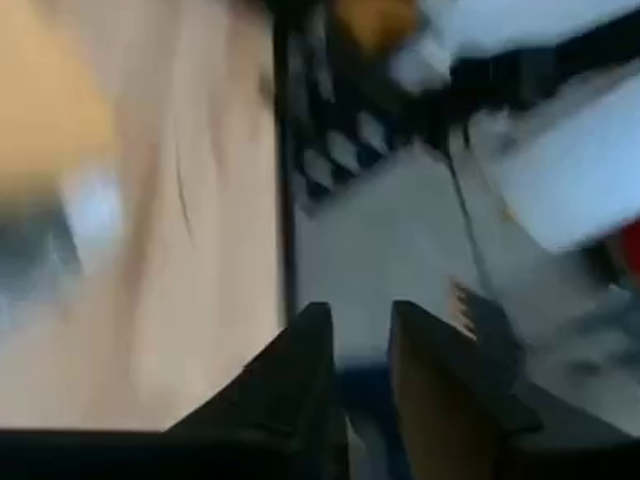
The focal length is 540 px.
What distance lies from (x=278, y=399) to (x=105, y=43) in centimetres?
33.4

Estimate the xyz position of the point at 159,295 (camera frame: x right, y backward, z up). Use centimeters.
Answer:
(-8.6, -28.2, -2.9)

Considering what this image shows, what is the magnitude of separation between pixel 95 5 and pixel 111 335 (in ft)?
0.740

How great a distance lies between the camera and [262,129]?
423 mm

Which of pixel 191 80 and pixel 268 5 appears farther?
pixel 268 5

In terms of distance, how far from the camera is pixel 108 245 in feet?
0.885

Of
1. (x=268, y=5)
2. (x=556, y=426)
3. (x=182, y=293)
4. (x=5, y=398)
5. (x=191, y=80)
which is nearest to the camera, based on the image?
(x=556, y=426)

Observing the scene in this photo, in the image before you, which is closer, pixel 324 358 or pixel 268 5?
pixel 324 358

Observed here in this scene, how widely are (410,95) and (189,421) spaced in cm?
61.8

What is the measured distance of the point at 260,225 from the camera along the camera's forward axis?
36.8 centimetres

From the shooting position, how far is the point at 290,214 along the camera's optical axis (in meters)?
0.402

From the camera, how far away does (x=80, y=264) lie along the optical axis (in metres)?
0.250

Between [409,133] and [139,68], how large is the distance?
14.49 inches

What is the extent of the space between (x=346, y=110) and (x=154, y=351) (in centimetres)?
41.0

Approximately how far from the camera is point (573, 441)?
0.180 feet

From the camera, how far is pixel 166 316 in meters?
0.279

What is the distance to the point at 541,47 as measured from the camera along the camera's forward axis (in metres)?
0.629

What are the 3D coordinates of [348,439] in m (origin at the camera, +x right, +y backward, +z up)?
(0.014, -0.276, -0.102)

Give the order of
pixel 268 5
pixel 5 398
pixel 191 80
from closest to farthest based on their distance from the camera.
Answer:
1. pixel 5 398
2. pixel 191 80
3. pixel 268 5

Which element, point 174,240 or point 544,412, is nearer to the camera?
point 544,412

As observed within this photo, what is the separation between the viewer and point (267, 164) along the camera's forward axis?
1.338ft

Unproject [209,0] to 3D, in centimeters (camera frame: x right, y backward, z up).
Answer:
(-9.5, -45.2, 20.5)

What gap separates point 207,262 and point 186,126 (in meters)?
0.101
